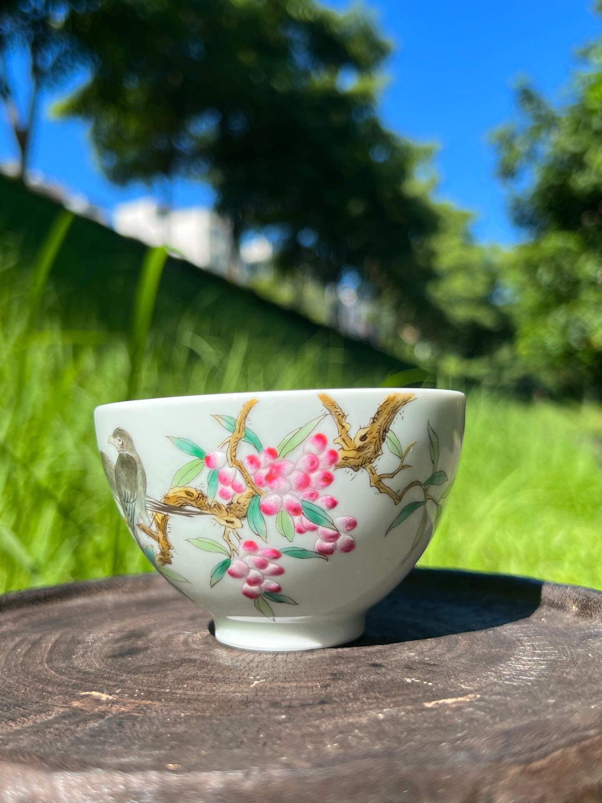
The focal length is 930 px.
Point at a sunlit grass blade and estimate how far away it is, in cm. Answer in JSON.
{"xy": [143, 311], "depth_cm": 48.2}
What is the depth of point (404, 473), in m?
0.33
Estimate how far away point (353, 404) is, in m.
0.31
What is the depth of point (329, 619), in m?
0.34
